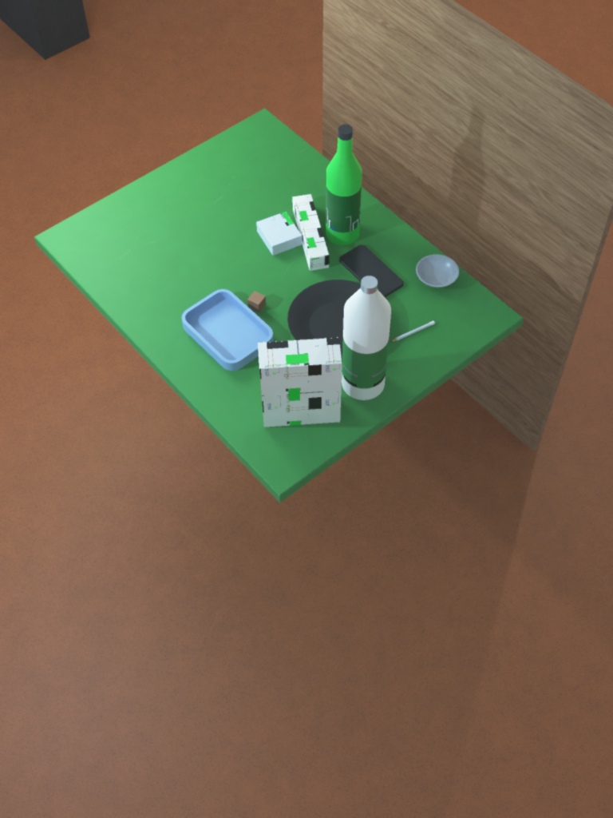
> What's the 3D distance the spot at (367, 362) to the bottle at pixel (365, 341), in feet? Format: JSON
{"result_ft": 0.2}
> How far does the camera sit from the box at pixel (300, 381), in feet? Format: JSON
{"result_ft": 6.5}
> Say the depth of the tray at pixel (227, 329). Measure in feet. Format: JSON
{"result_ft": 7.4}
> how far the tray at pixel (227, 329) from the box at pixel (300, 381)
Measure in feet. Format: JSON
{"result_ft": 1.1}
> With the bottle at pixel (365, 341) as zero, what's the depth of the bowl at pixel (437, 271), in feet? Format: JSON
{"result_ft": 1.1}
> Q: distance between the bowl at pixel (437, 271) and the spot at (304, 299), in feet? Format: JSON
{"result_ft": 1.0}
